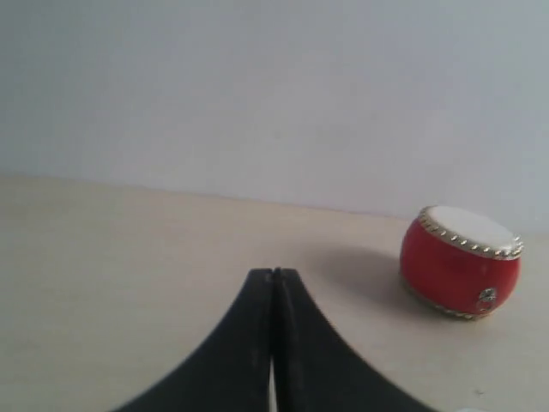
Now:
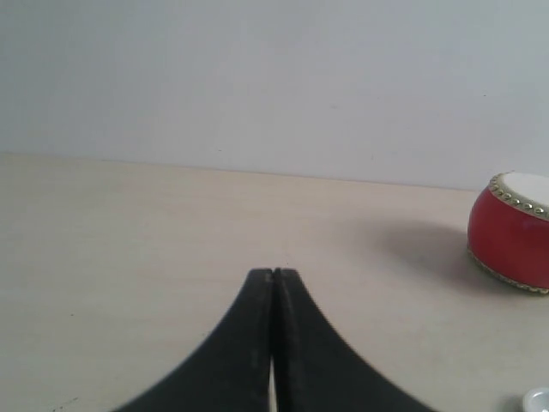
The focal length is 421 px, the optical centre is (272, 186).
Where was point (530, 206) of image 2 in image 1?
[454, 238]
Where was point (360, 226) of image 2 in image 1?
[303, 252]
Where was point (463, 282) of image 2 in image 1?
[395, 308]
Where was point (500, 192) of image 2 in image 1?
[428, 224]
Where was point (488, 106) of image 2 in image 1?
[421, 142]
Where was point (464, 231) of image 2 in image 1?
[395, 258]
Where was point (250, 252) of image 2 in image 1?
[193, 278]
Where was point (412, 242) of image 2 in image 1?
[350, 268]
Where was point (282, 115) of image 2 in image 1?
[231, 141]
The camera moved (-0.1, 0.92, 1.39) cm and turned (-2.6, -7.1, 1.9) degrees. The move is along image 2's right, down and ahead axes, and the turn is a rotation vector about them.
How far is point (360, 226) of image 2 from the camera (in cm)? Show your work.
Match in image 1: (303, 252)
Lens distortion: small
Without the rotation = (303, 252) rotated by (2.6, 7.1, -1.9) degrees = (358, 232)
Shift in y = 232 − 226 = 6 px, too small to triangulate
Estimated depth ≈ 58.3 cm
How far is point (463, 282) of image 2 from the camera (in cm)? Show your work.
Match in image 1: (395, 308)
Lens distortion: small
Without the rotation = (395, 308) rotated by (2.6, 7.1, -1.9) degrees = (456, 287)
Shift in x = 456 − 463 = -7 px, too small to triangulate
Estimated depth ≈ 49.0 cm
